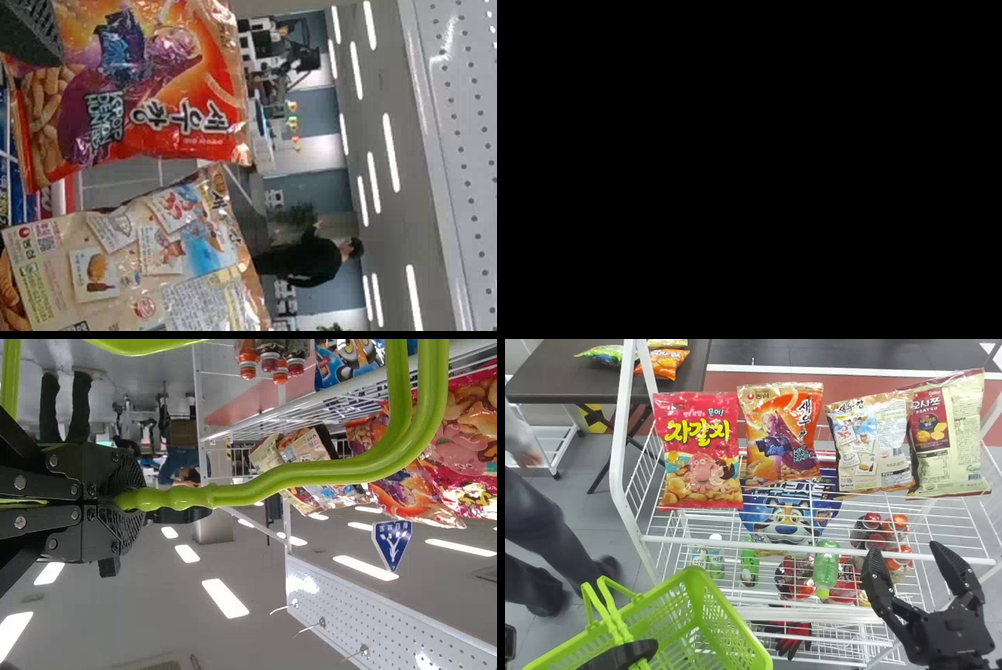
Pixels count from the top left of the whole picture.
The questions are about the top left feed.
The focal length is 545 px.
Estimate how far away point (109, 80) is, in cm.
44.6
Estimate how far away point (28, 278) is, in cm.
38.6
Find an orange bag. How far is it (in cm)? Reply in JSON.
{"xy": [142, 85], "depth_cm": 45.6}
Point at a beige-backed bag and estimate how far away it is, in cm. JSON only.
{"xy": [136, 275], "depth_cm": 40.5}
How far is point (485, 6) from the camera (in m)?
0.514
